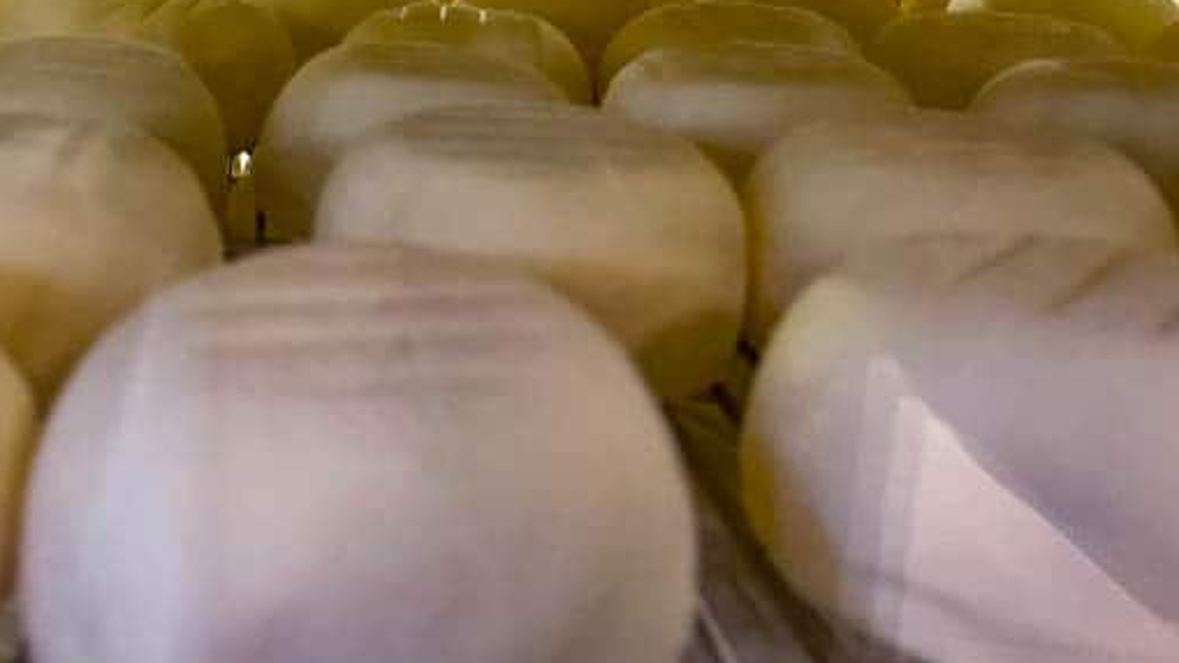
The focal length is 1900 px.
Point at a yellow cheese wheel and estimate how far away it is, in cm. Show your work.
Pixel: (976, 49)
Opposite edges: (872, 59), (1108, 35)
Size in the image = √((1108 − 872)² + (59 − 35)²) = 237 px
True size ≈ 18.0 cm
Distance from the camera = focal length × true size ÷ size in the image = 1900 × 18.0 ÷ 237 = 144.3 cm
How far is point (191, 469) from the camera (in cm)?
77.3
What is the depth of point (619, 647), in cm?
80.2
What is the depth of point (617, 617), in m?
0.797
